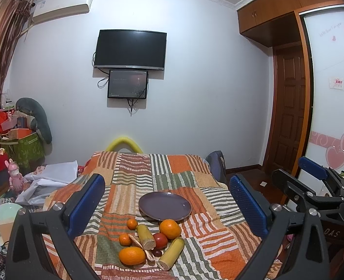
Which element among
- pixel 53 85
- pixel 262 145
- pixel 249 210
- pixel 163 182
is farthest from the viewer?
pixel 262 145

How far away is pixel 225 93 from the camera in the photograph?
5.724ft

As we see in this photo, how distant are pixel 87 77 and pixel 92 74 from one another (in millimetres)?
64

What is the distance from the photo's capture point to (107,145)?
1.537 meters

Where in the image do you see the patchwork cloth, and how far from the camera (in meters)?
[192, 170], 0.813 meters

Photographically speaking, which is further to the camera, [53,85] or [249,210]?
[53,85]

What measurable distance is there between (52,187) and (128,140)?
101.5 cm

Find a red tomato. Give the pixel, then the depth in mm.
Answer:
[160,240], 341 mm

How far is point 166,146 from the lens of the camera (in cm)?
172.0

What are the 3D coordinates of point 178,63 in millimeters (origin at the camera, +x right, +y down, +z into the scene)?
(69, -845, 1503)

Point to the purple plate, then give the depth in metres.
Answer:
[164, 205], 0.535 metres

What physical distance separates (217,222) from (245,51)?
215.0 cm

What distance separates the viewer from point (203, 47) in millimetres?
1522

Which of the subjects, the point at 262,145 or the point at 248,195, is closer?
the point at 248,195

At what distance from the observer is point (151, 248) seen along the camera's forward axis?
301mm

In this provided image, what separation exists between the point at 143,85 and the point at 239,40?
1.511 metres

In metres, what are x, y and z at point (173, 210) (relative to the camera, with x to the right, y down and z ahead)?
(0.008, 0.260, 0.512)

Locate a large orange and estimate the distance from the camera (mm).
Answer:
[170,228], 371 mm

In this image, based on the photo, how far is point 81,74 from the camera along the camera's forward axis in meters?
1.265

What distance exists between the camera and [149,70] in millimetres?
1454

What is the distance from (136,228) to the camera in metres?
0.383
